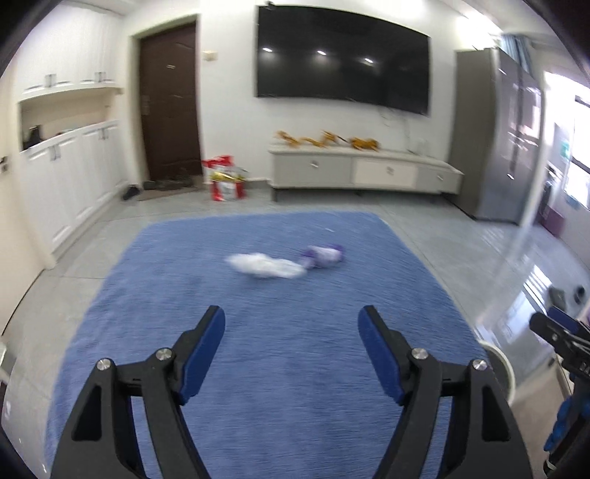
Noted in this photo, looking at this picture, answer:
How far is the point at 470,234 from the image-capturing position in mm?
1405

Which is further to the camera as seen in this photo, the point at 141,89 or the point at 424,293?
the point at 141,89

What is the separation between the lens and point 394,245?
40.4cm

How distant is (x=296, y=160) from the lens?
156.9 cm

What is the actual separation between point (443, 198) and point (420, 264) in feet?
7.253

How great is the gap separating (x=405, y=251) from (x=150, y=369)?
0.423 meters

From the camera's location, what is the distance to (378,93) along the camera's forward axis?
1.472 meters

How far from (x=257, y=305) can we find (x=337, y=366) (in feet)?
0.434

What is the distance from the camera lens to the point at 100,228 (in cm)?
147.6

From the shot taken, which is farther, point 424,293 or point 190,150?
point 190,150

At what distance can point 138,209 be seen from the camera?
175.7cm

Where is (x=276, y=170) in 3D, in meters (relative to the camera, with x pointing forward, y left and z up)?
(1.595, 0.112, 0.565)

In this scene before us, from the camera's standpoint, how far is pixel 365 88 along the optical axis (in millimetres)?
1451

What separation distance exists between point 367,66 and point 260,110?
98.0 cm

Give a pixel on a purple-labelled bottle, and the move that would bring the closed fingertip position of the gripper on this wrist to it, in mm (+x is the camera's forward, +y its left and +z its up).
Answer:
(325, 254), offset (217, -52, 24)

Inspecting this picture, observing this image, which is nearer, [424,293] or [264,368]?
[264,368]

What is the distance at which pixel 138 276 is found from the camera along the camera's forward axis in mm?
332

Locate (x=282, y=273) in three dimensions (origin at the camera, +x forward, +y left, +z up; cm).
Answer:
(31.8, 1.3, -3.6)

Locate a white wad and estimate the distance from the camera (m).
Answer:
(266,265), 0.326 m

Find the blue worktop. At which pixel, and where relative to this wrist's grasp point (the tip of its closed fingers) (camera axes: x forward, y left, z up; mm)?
(257, 368), offset (88, 36, -96)
